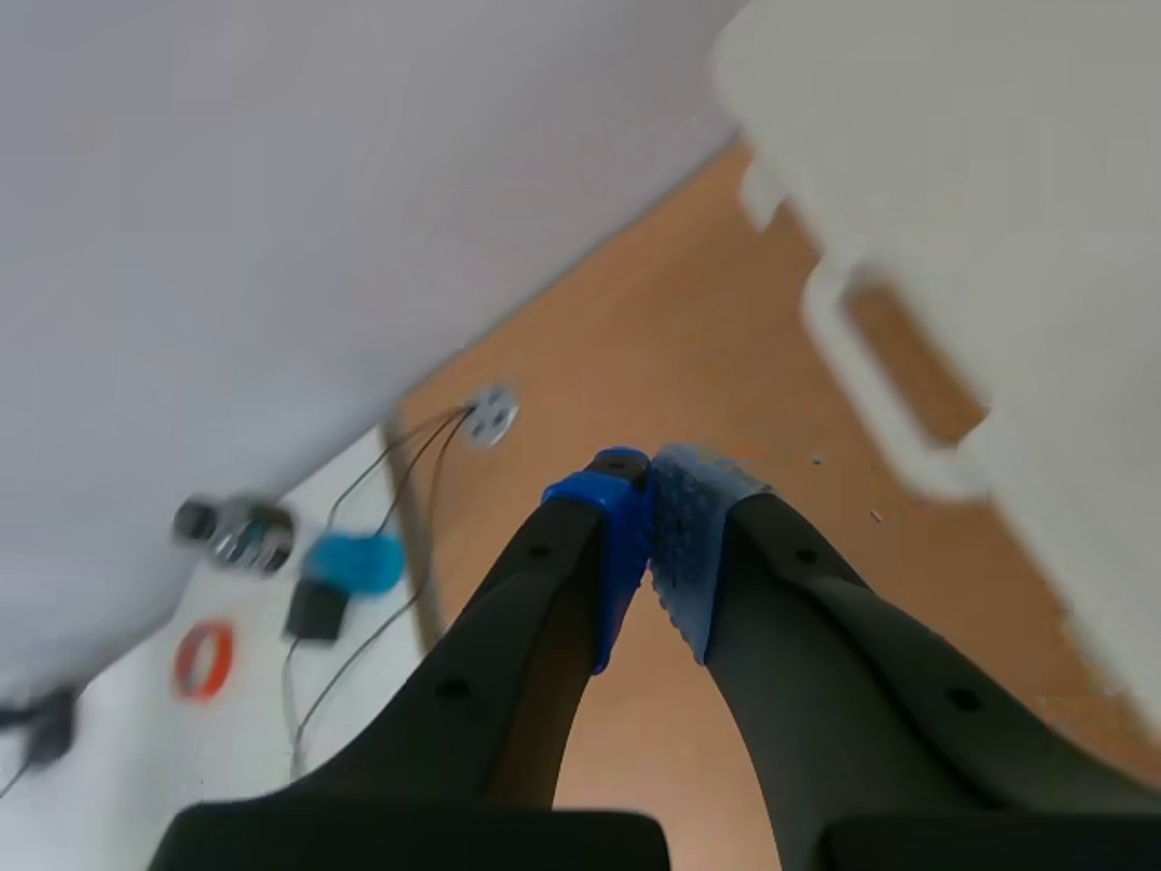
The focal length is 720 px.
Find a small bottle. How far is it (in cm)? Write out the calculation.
Position in the image: (243, 534)
Endpoints: (227, 566), (239, 496)
Size in pixels = √((239 - 227)² + (566 - 496)²) = 71 px
True size ≈ 6.0 cm
Depth = focal length × true size / size in pixels = 720 × 6.0 / 71 = 60.8 cm
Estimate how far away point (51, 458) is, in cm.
75.1
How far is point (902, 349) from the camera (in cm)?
44.4
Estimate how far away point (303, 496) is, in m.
0.865
